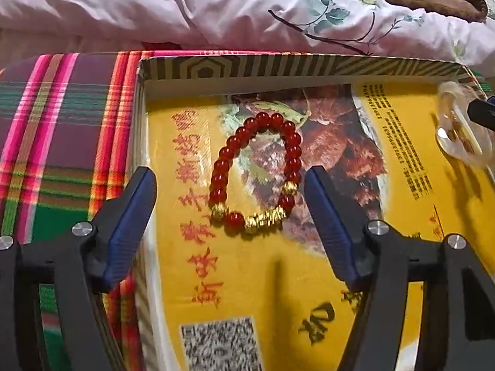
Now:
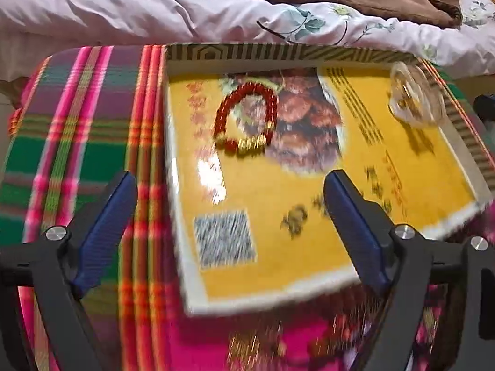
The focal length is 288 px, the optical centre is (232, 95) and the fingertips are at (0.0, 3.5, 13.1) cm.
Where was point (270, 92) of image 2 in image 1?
[291, 127]
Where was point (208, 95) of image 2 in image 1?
[203, 132]
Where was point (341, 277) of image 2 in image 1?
out of view
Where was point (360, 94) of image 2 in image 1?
[403, 121]
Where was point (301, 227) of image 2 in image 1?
[325, 329]
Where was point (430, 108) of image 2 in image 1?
[487, 141]
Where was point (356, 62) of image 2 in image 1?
[399, 76]
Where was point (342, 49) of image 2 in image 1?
[384, 61]
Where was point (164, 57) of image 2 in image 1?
[141, 74]
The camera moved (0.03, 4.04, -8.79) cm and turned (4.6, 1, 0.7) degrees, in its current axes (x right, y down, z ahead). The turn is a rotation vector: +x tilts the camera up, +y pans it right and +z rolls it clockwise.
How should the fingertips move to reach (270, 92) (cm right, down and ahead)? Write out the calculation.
In image 1: (291, 127)
Lens distortion: small
Corrected for the turn = (291, 127) rotated by (-4.6, -1, -0.7) degrees = (287, 150)
Parallax in y = 150 - 92 = 58 px
Pixels from centre = 150 - 95 = 55 px
Depth = (focal length * move down - pixels from centre * move ahead) / parallax = (288 * 4.04 - 55 * (-8.79)) / 58 = (1163.52 - (-483.45)) / 58 = 1646.97 / 58 = 28.4 cm
Right of the camera = (x - centre x) * depth / focal length = (270 - 232) * 28.4 / 288 = 3.7 cm
Down from the camera = (y - centre y) * depth / focal length = (92 - 95) * 28.4 / 288 = -0.3 cm
From the fingertips = (right, down, depth) - fingertips = (3.7, -0.3, 28.4) - (0.0, 3.5, 13.1) = (3.7, -3.8, 15.3) cm
Would the fingertips close on that exact spot? no
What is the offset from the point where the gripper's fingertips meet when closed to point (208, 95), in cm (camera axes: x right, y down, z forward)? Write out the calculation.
In image 1: (203, 132)
Lens distortion: small
Corrected for the turn = (203, 132) rotated by (-4.6, -1, -0.7) degrees = (198, 156)
Parallax in y = 156 - 95 = 61 px
Pixels from centre = 156 - 95 = 61 px
Depth = (focal length * move down - pixels from centre * move ahead) / parallax = (288 * 4.04 - 61 * (-8.79)) / 61 = (1163.52 - (-536.19)) / 61 = 1699.71 / 61 = 27.9 cm
Right of the camera = (x - centre x) * depth / focal length = (208 - 232) * 27.9 / 288 = -2.3 cm
Down from the camera = (y - centre y) * depth / focal length = (95 - 95) * 27.9 / 288 = 0.0 cm
From the fingertips = (right, down, depth) - fingertips = (-2.3, 0.0, 27.9) - (0.0, 3.5, 13.1) = (-2.3, -3.5, 14.8) cm
Would the fingertips close on that exact spot? no
